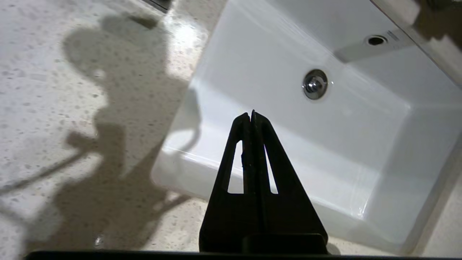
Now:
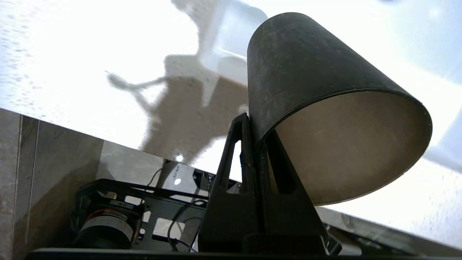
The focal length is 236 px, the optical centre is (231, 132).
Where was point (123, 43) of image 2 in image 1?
[52, 160]
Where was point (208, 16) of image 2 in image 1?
[167, 126]
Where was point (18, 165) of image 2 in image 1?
out of view
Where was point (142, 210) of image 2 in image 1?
out of view
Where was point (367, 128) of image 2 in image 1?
out of view
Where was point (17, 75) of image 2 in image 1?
out of view
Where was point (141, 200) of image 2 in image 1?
out of view
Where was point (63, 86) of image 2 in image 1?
out of view
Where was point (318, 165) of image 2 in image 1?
out of view
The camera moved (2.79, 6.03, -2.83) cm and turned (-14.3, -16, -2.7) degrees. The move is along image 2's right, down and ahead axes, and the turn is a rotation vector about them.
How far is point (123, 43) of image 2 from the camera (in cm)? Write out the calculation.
Match in image 1: (52, 160)
Lens distortion: small
Corrected for the turn = (52, 160) rotated by (14.3, 16, 2.7) degrees = (139, 95)
Shift in y = 95 - 43 = 52 px
Pixels from centre = 95 - 132 = -37 px
Depth = (focal length * move down - pixels from centre * move ahead) / shift = (236 * 6.03 - (-37) * (-2.83)) / 52 = (1423.08 - 104.71) / 52 = 1318.37 / 52 = 25.4 cm
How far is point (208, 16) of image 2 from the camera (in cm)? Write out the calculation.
Match in image 1: (167, 126)
Lens distortion: small
Corrected for the turn = (167, 126) rotated by (14.3, 16, 2.7) degrees = (235, 65)
Shift in y = 65 - 16 = 49 px
Pixels from centre = 65 - 132 = -67 px
Depth = (focal length * move down - pixels from centre * move ahead) / shift = (236 * 6.03 - (-67) * (-2.83)) / 49 = (1423.08 - 189.61) / 49 = 1233.47 / 49 = 25.2 cm
